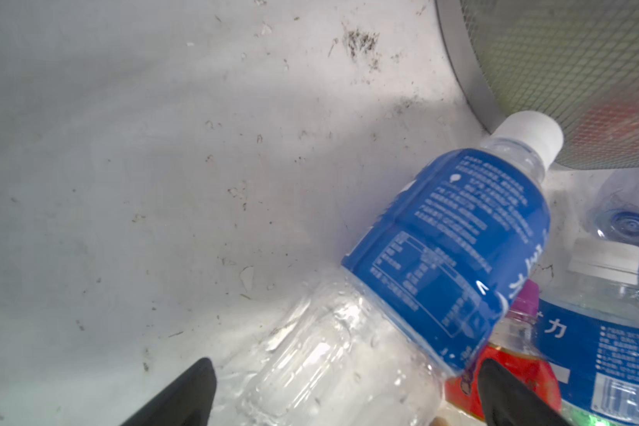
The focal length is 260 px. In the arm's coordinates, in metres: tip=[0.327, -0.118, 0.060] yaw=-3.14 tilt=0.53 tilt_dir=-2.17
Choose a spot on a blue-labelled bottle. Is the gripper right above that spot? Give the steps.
Blue-labelled bottle: at (447, 255)
Where the gripper would land: (319, 326)
Error right in the picture ~ 0.030 m
Error up in the picture ~ 0.042 m
Picture right, in the arm's axes = (cos(yaw), sin(yaw)) = (cos(-3.14), sin(-3.14)) = (-1.000, -0.002)
Picture up, in the arm's axes = (-sin(yaw), cos(yaw)) = (0.002, -1.000)
Move = error right * picture right + error up * picture up = 0.030 * (-1.000, -0.002) + 0.042 * (0.002, -1.000) = (-0.030, -0.042) m
Goal = tip + move = (0.327, -0.118) + (-0.030, -0.042) = (0.297, -0.160) m
Distance to move = sqrt((-0.030)**2 + (-0.042)**2) = 0.052 m
Lined up (within 0.02 m)? 0.052 >= 0.02, so no
